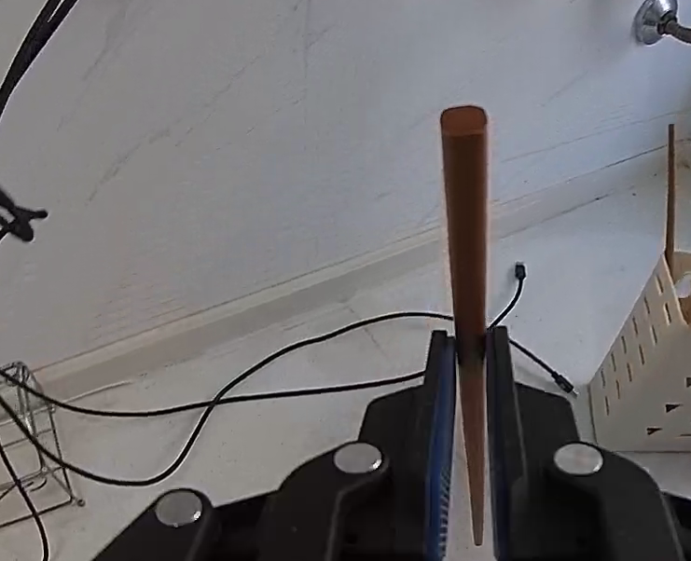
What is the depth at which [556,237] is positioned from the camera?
613 millimetres

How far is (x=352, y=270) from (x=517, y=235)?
0.671 ft

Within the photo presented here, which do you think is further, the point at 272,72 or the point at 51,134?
the point at 272,72

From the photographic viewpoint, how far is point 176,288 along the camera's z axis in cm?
45.7

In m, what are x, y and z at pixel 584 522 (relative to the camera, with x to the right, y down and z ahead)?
(0.031, 0.035, 0.070)

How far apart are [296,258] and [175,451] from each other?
195 mm

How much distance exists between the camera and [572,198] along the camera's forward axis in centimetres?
64.2

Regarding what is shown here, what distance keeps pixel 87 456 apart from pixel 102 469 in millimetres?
19

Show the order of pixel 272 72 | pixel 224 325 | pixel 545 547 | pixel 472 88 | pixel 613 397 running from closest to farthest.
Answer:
1. pixel 545 547
2. pixel 272 72
3. pixel 613 397
4. pixel 472 88
5. pixel 224 325

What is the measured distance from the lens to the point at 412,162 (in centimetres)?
48.5

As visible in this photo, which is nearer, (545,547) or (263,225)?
(545,547)

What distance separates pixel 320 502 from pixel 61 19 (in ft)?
0.520

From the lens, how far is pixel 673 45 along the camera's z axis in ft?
1.760

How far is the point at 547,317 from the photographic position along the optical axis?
0.537m

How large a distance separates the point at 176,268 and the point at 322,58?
0.644 feet

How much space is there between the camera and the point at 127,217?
38.8 cm

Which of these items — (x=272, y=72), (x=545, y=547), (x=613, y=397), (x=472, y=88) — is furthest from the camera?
(x=472, y=88)

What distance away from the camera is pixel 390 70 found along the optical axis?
403 millimetres

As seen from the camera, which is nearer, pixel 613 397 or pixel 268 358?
pixel 613 397

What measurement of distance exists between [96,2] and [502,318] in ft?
1.397

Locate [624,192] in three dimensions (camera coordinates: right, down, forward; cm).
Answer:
(35.9, -11.1, 67.5)

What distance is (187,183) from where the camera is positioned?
0.393 meters

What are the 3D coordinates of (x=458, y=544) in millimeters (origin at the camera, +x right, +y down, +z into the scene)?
(74, 198, 390)
